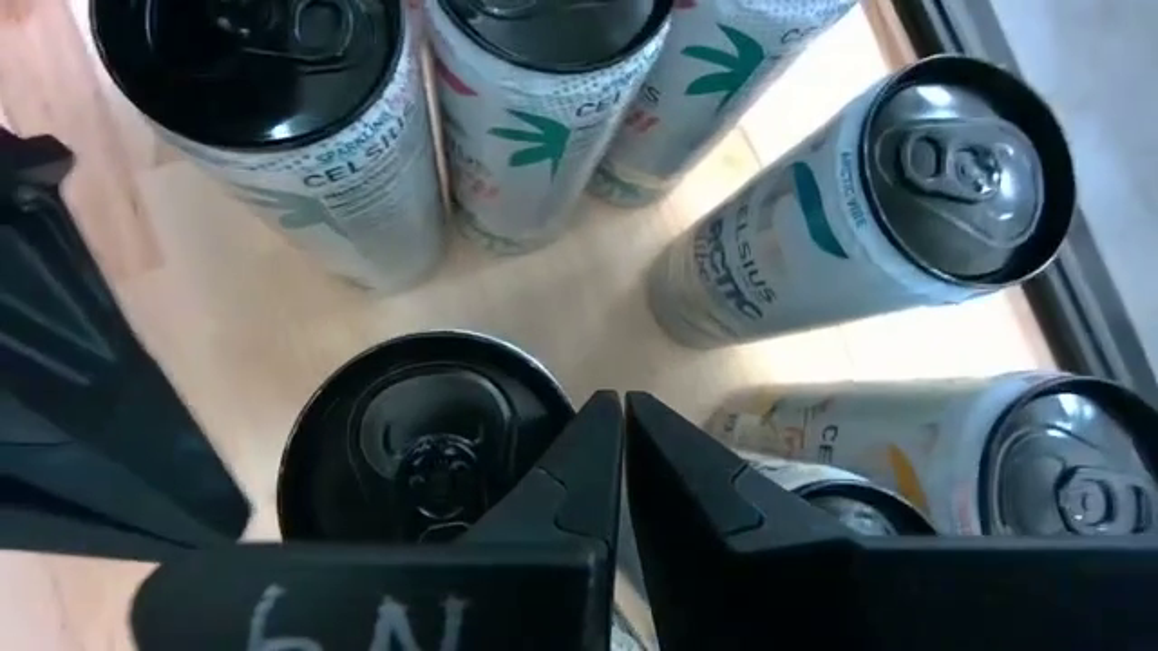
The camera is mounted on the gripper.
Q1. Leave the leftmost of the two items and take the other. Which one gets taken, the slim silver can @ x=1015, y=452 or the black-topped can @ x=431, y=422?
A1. the slim silver can

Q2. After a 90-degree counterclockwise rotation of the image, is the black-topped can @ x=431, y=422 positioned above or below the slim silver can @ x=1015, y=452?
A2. below

